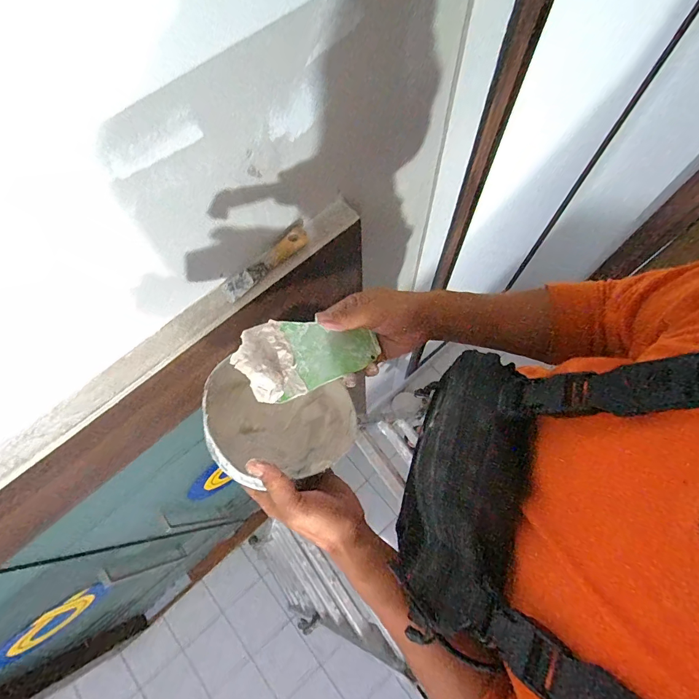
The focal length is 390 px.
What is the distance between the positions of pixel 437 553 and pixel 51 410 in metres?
0.549

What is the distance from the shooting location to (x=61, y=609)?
130.8cm

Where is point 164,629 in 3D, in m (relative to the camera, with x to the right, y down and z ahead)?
(-1.061, 1.606, 2.239)

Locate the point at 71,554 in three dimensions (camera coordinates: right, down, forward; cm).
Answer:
(-81.6, 60.3, 114.8)

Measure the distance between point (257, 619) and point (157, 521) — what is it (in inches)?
49.63

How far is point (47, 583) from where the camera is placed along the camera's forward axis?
51.30 inches

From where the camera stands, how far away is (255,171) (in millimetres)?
490

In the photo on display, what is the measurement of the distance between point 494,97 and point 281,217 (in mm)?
578

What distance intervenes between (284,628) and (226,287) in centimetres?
228.9

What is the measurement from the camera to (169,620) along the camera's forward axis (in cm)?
228.2

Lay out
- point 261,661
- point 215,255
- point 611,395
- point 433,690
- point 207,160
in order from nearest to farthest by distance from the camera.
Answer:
point 611,395
point 433,690
point 207,160
point 215,255
point 261,661

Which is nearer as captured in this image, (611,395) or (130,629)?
(611,395)

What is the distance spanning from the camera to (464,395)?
0.339m

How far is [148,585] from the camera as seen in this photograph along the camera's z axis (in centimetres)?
226.3

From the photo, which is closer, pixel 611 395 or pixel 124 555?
pixel 611 395

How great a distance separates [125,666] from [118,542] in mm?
1425

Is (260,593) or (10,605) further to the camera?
(260,593)

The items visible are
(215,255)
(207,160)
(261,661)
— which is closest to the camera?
(207,160)

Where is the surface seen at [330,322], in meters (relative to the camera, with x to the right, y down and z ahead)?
(-0.020, -0.028, 0.404)

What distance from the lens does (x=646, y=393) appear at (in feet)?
0.801

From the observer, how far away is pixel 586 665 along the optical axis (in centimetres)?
21.1

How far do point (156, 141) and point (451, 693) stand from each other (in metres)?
0.584

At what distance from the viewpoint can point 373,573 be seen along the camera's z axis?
380mm
